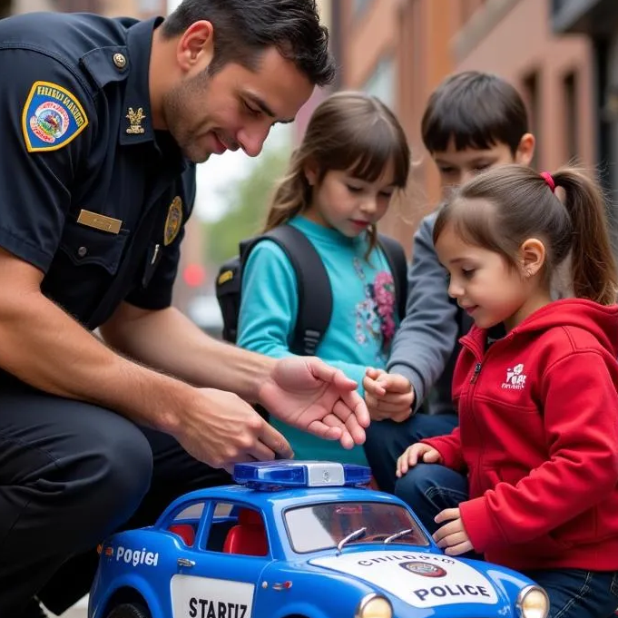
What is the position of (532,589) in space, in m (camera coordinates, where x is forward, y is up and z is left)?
(4.08, -0.68, -0.54)

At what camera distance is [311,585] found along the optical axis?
3.88 metres

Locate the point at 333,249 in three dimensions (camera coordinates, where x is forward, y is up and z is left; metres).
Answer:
(5.85, 0.21, -0.09)

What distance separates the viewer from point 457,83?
612 cm

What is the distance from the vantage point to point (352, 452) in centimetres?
556

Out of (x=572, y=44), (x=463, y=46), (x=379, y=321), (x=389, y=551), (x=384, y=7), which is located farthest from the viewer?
(x=384, y=7)

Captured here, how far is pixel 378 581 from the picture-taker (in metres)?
3.88

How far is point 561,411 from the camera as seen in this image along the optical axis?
4438mm

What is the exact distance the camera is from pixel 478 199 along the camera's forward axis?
473 cm

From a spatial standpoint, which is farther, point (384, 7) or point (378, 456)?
point (384, 7)

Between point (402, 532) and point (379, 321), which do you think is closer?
point (402, 532)

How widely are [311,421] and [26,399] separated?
885 millimetres

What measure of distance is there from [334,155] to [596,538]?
181cm

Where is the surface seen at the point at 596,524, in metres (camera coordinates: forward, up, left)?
(4.58, -0.59, -0.78)

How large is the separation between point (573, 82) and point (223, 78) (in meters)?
18.9

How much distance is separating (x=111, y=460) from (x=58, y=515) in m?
0.19

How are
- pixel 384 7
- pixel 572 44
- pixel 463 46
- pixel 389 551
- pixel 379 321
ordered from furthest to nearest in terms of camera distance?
pixel 384 7
pixel 463 46
pixel 572 44
pixel 379 321
pixel 389 551

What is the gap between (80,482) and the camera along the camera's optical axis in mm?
4281

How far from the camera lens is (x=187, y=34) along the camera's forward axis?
4716 mm

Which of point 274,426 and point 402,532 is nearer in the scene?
point 402,532

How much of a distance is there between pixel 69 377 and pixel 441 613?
47.0 inches

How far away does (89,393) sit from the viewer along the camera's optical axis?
445 centimetres

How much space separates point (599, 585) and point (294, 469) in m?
0.93
